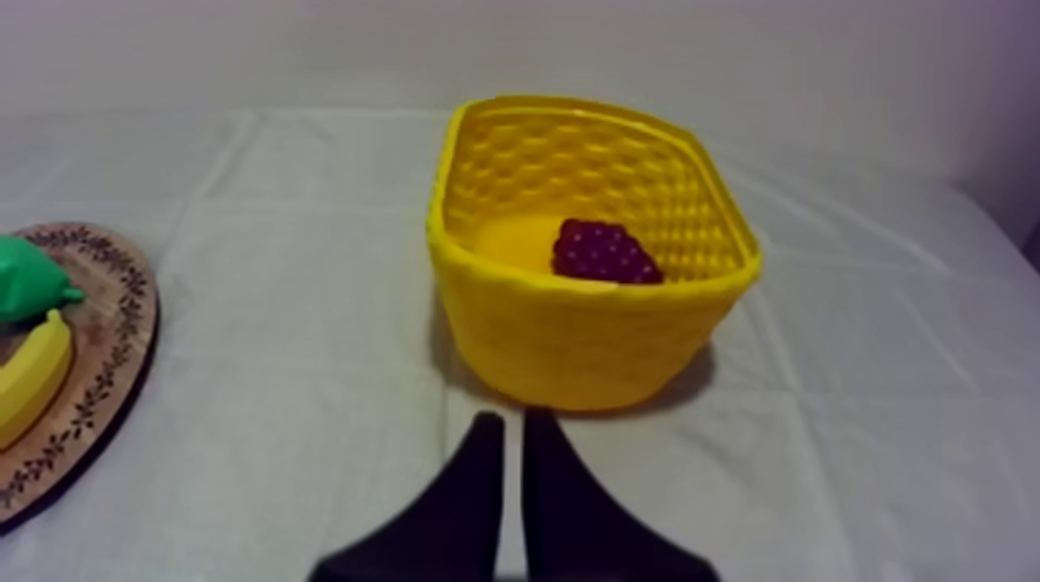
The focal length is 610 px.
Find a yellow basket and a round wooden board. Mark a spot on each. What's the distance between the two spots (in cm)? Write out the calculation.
Yellow basket: pixel (588, 333), depth ≈ 28.2 cm
Round wooden board: pixel (107, 364), depth ≈ 30.5 cm
Offset across the image ≈ 29.4 cm
Depth offset = 30.5 − 28.2 = 2.3 cm
Straight-line distance = √(offset across the image² + depth offset²) = √(29.4² + 2.3²) = 29.5 cm
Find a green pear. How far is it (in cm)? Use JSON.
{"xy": [30, 276], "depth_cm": 31.0}
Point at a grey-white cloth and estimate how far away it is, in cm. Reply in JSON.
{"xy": [867, 451], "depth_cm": 34.2}
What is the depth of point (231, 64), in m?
0.58
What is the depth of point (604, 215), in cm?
47.6
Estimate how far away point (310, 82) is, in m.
0.60
